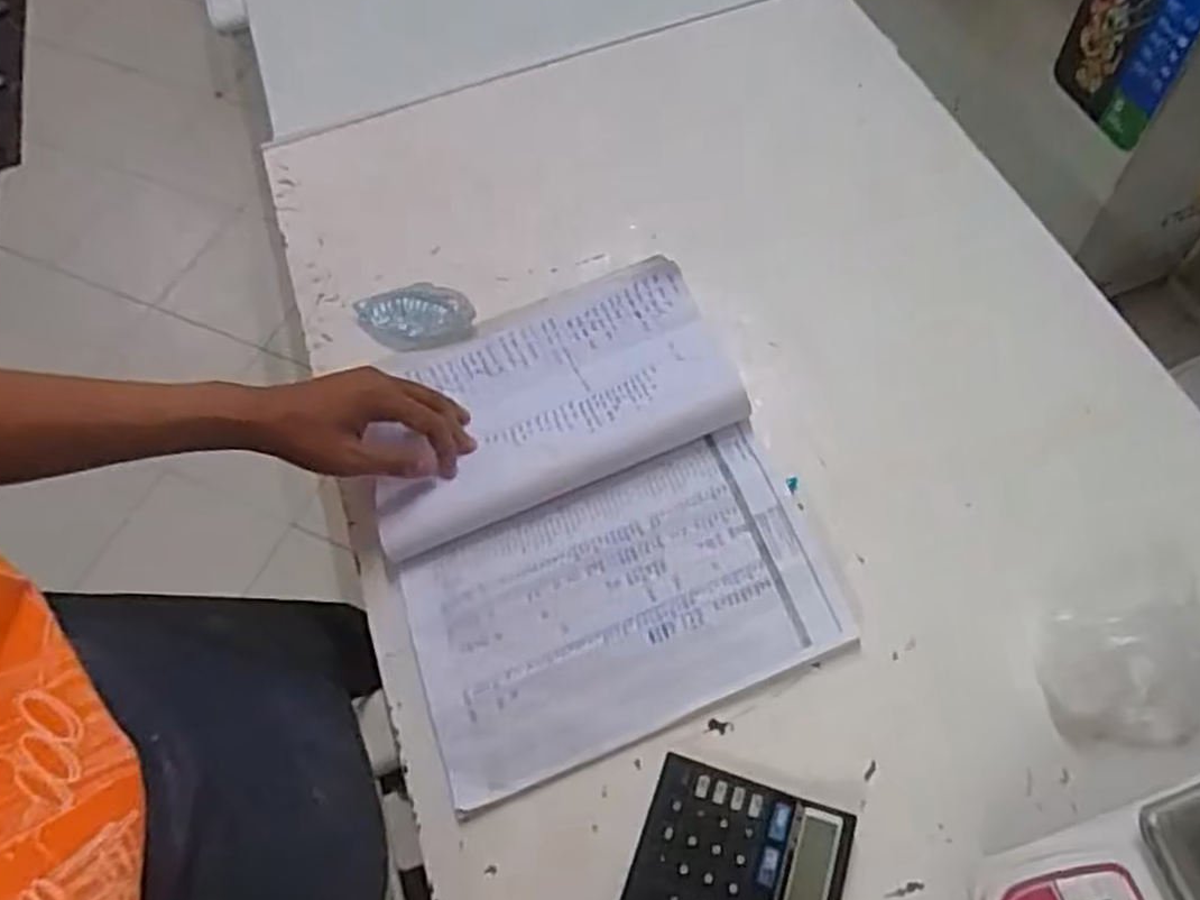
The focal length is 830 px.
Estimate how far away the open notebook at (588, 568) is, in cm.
63.8
